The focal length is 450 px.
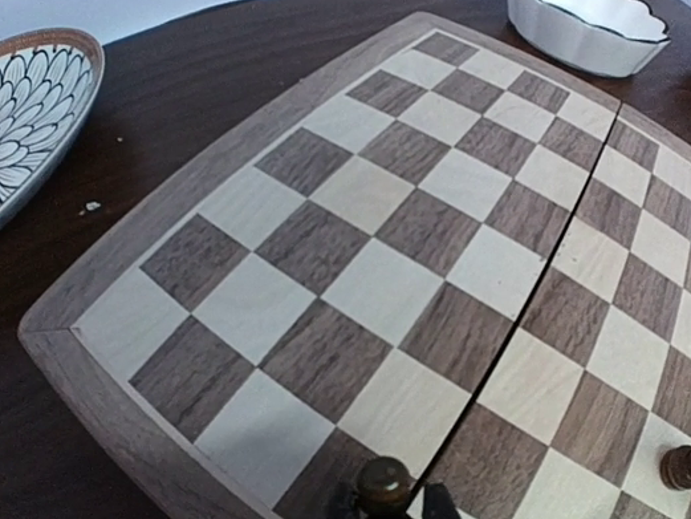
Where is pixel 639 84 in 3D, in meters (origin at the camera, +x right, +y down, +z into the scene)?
(0.229, -0.142, 0.281)

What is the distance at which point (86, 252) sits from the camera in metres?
0.154

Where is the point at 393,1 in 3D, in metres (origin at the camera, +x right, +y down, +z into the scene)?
(0.035, -0.210, 0.322)

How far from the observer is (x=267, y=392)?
12.7 cm

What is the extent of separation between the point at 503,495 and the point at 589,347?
0.197ft

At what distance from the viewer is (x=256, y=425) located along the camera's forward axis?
0.399 ft

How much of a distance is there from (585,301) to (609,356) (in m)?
0.022

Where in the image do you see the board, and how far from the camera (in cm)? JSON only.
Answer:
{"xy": [387, 246], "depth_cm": 15.7}

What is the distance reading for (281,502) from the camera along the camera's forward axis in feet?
0.359

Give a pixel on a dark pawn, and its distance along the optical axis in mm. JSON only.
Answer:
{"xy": [386, 507], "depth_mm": 80}

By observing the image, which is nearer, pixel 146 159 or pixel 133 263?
pixel 133 263

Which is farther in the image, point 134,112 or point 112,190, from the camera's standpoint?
point 134,112

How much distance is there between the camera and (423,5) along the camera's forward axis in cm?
32.0

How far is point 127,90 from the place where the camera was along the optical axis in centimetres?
25.1

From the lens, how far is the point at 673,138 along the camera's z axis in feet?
0.669

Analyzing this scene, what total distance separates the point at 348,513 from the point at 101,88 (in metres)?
0.291

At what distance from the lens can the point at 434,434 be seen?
12.0 centimetres

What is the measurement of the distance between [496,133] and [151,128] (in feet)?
0.601

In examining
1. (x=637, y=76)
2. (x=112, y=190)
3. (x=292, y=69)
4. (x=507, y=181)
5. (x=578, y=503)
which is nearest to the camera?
(x=578, y=503)
